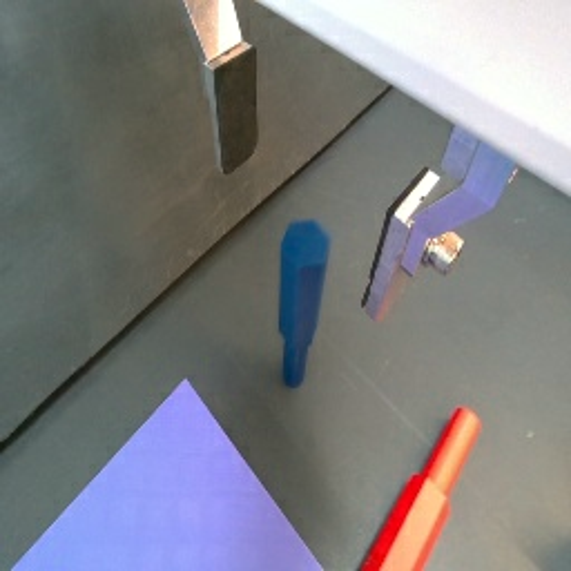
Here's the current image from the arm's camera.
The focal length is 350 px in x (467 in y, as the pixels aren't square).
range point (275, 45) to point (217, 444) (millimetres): 256
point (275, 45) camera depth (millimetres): 301
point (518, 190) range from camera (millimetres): 325
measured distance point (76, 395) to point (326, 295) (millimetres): 180
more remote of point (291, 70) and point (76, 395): point (291, 70)
